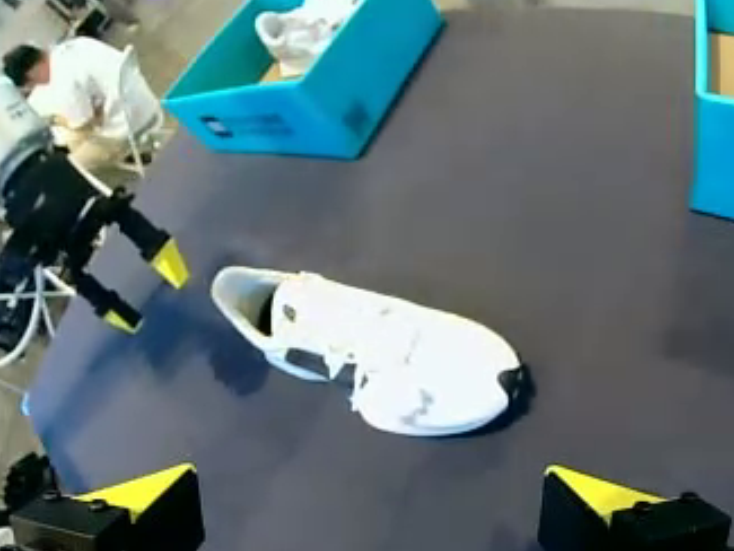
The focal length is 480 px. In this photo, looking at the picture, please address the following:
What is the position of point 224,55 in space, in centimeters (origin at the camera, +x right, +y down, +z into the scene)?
(-26.5, -41.4, 79.3)

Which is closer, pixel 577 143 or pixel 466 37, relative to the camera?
pixel 577 143

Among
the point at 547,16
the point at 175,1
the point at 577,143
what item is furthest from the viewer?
the point at 175,1

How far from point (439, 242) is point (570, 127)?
0.652 feet

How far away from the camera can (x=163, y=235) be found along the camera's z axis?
0.391 m

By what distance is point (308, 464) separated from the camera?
1.432 ft

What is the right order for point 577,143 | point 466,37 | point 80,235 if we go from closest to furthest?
point 80,235 → point 577,143 → point 466,37

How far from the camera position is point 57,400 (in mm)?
737

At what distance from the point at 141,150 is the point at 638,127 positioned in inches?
92.32

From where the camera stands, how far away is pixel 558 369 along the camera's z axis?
0.366m

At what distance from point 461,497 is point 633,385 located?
167mm

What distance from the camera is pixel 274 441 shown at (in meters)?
0.468

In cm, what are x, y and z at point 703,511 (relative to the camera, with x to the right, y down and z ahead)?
(6.5, 4.4, 6.6)

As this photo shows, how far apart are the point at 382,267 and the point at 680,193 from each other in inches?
12.54

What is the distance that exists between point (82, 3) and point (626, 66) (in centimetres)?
802.9

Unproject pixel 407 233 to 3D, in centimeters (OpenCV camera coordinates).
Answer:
(4.4, -4.5, 51.2)

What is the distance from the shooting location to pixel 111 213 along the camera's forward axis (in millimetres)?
369

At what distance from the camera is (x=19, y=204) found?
335 mm

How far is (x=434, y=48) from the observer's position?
0.657 metres

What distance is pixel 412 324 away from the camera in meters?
0.364

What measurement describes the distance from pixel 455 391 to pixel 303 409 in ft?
0.619

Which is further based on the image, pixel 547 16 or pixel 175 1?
pixel 175 1

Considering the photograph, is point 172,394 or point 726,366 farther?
point 172,394
